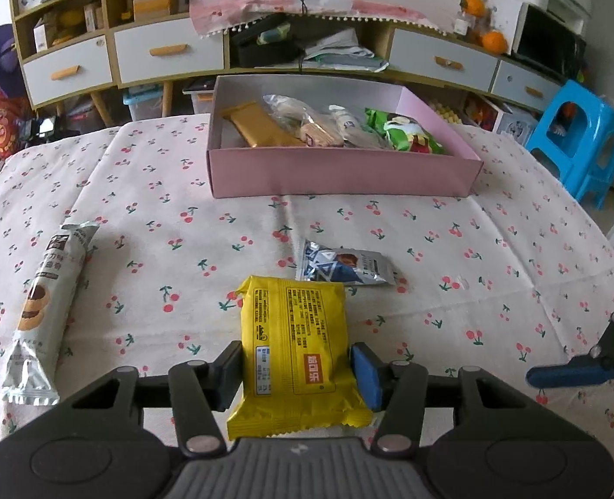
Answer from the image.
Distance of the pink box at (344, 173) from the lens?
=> Somewhere near 26.1 centimetres.
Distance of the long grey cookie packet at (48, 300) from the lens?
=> Somewhere near 14.9 centimetres.
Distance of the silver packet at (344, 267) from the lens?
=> Somewhere near 20.1 centimetres.
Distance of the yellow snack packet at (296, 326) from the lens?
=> Somewhere near 14.7 centimetres.
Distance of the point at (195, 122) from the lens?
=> Somewhere near 35.6 centimetres.
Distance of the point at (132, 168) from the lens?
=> Somewhere near 28.4 centimetres.
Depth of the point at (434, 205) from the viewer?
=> Roughly 28.6 centimetres.
